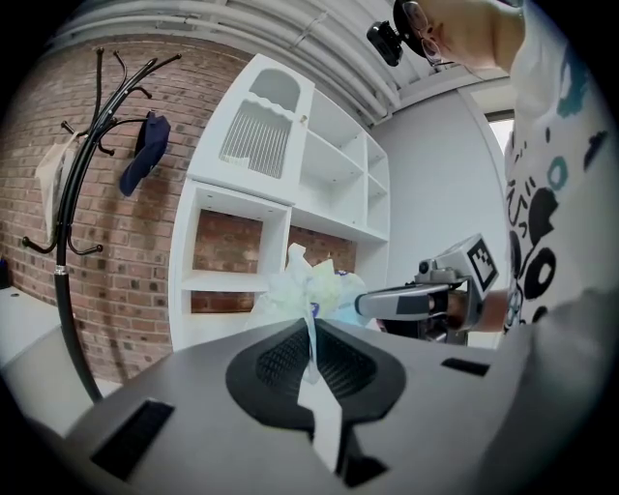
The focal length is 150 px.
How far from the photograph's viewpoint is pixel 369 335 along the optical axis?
75 millimetres

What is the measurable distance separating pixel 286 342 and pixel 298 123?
0.611 meters

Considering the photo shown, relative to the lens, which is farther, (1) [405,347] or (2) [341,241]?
(2) [341,241]

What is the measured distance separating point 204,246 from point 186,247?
0.275 m

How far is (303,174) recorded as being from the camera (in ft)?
2.501

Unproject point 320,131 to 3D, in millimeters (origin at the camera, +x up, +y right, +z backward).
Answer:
(719, 71, -777)

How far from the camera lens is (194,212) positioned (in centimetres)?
35.0

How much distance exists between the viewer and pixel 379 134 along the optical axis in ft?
4.252

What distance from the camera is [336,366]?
0.079m

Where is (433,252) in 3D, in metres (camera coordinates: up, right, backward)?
(-0.046, 0.897, -0.868)

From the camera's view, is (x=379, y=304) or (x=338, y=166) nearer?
(x=379, y=304)

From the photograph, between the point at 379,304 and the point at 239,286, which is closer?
the point at 379,304

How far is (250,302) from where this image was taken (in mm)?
657

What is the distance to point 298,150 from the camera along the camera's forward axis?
1.415 ft

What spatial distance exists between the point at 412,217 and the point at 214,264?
1.354 meters

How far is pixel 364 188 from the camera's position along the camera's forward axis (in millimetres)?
701

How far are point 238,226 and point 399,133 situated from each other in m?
1.683

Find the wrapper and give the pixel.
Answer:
[307,291]
